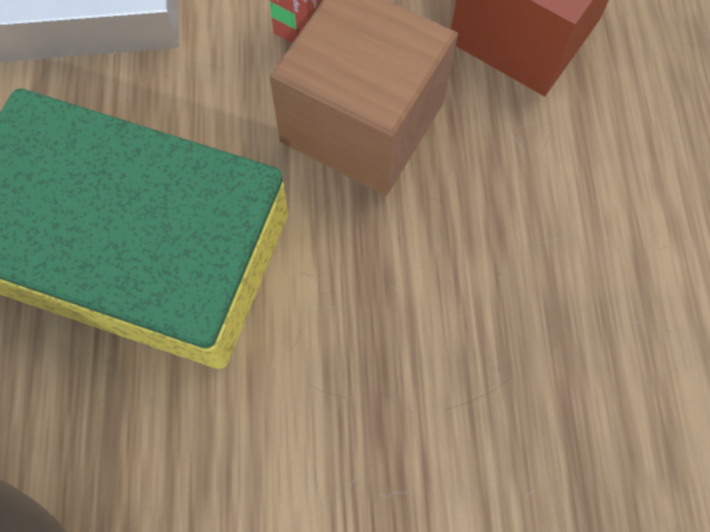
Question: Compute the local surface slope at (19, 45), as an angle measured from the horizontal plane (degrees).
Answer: 90

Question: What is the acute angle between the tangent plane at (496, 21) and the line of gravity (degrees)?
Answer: 0

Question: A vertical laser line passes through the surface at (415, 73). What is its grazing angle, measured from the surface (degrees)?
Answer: 90

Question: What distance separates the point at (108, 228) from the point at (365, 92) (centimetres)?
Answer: 9

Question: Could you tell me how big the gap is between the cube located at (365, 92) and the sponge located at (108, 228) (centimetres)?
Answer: 2

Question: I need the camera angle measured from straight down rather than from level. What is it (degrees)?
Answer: 21

